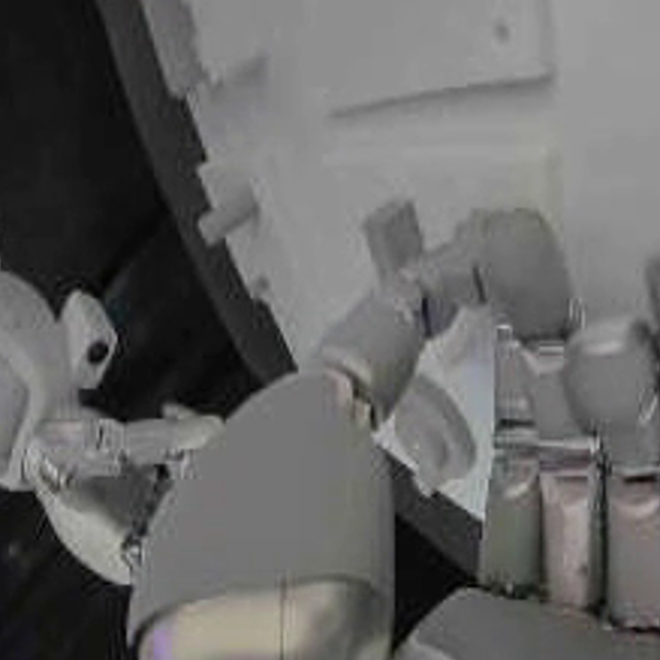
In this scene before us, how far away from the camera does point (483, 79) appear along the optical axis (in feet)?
0.318

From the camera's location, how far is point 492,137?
4.40 inches

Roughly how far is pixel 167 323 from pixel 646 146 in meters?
1.426

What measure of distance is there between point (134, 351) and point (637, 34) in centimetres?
145.0

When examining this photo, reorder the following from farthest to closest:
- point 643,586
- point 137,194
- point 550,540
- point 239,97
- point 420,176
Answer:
point 137,194 > point 239,97 > point 420,176 > point 550,540 > point 643,586

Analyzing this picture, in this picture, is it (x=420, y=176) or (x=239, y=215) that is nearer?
(x=420, y=176)

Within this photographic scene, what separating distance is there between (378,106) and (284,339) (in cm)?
26.4

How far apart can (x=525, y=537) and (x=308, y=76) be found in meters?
0.162

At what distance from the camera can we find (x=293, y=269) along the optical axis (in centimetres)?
27.4

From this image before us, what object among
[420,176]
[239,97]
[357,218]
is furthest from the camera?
[239,97]

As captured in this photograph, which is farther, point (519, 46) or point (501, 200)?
point (501, 200)

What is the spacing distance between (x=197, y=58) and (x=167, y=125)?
0.247 metres

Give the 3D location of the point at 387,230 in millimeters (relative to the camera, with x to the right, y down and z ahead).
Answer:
(19, -28, 139)

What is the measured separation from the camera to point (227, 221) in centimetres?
25.4

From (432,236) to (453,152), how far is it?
3.0cm

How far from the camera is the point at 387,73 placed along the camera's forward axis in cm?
12.7

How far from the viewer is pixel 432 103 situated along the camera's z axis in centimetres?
12.7

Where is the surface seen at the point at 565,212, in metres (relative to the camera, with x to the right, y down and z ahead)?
(0.065, -0.028, 0.101)

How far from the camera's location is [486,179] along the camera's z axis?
11.0 cm

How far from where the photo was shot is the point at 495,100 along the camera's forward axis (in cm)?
10.6

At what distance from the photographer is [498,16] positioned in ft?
0.279

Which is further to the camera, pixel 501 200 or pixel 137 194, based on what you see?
pixel 137 194

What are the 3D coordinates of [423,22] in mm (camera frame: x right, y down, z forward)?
(22, -72, 105)
